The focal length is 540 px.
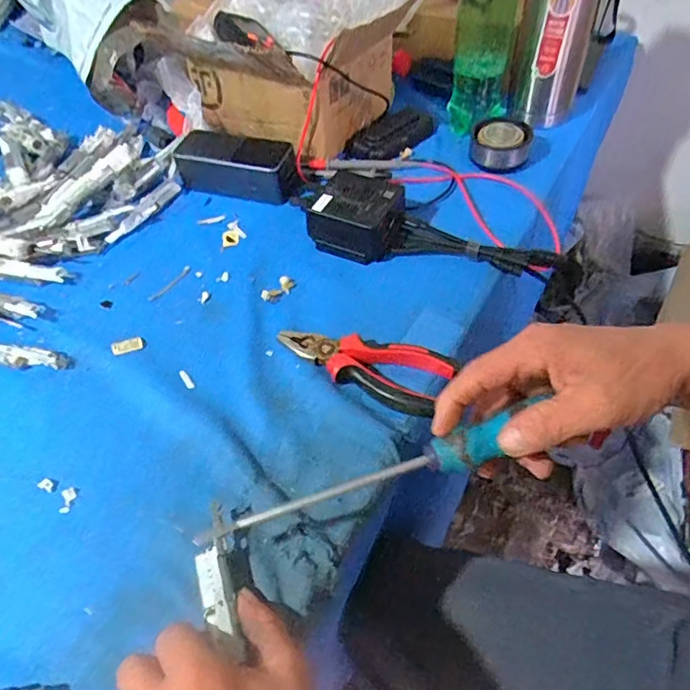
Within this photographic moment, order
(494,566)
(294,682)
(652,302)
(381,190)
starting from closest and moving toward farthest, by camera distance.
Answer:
(294,682) < (494,566) < (381,190) < (652,302)

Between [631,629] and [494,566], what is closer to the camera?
[631,629]

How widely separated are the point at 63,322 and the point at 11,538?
0.207 m

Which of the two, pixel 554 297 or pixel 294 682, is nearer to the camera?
pixel 294 682

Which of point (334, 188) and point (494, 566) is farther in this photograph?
point (334, 188)

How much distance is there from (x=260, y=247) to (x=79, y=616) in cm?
35.8

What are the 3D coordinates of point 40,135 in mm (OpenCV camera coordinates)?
(-385, -265, 688)

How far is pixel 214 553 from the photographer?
34.5 cm

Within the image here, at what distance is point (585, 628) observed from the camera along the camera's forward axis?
0.423 metres

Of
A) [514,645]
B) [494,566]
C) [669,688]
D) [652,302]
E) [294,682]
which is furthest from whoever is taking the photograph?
[652,302]

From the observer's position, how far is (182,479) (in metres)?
0.400

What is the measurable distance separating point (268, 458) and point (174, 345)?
0.495 ft

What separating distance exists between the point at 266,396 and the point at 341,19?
48.7 centimetres

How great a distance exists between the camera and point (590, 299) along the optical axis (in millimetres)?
1038

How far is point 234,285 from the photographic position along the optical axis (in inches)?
21.03

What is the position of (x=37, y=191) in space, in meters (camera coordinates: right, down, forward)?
(-0.340, -0.170, 0.602)

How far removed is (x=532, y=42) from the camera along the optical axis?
23.79 inches

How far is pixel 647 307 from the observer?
103.5cm

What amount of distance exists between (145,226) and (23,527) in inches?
13.35

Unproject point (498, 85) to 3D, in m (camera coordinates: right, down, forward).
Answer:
(0.175, -0.296, 0.621)

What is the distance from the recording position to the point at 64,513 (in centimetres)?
39.4

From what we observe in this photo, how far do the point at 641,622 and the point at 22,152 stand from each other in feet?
2.658

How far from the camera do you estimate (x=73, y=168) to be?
632 mm
